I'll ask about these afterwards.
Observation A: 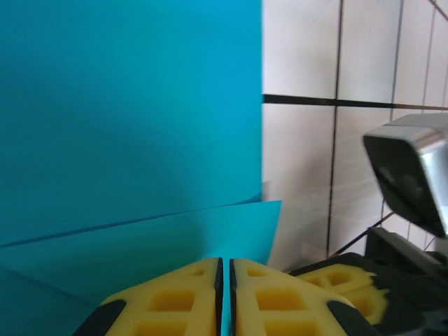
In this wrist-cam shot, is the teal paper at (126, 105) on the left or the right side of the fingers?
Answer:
left
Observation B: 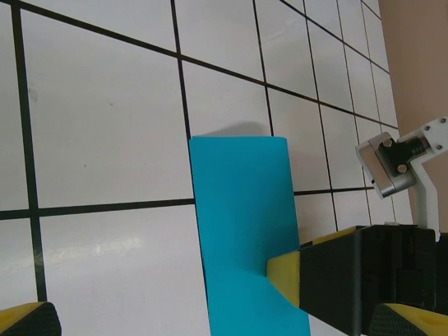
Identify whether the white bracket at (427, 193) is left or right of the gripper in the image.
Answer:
right
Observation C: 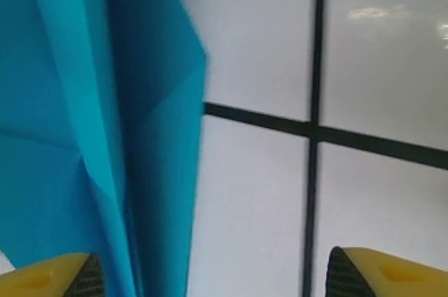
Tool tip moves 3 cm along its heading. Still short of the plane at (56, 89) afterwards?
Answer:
yes
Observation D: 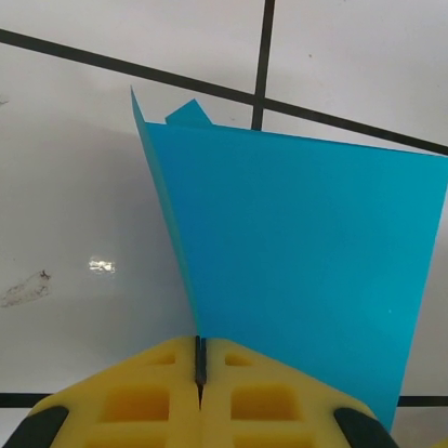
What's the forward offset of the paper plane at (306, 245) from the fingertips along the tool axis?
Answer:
about 3 cm
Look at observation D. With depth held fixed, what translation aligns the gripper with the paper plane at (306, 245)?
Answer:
right: 3 cm and up: 1 cm
